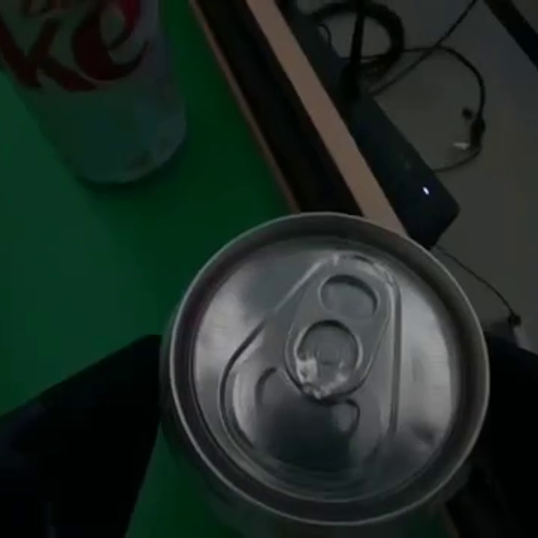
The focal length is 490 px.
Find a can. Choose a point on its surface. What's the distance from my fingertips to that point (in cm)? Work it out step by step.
Where the fingertips would meet: at (299, 354), depth ≈ 10.9 cm
Can: at (323, 365), depth ≈ 8.1 cm
Ahead = object depth - fingertip depth = 8.1 - 10.9 = -2.8 cm
Right of the fingertips ≈ 0.1 cm
Down from the fingertips ≈ -0.3 cm
Straight-line distance = sqrt(ahead^2 + right^2 + down^2) = sqrt((-2.8)^2 + 0.1^2 + (-0.3)^2) = 2.8 cm
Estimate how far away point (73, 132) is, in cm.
19.8
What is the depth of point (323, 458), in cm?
7.9
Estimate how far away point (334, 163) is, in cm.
21.1
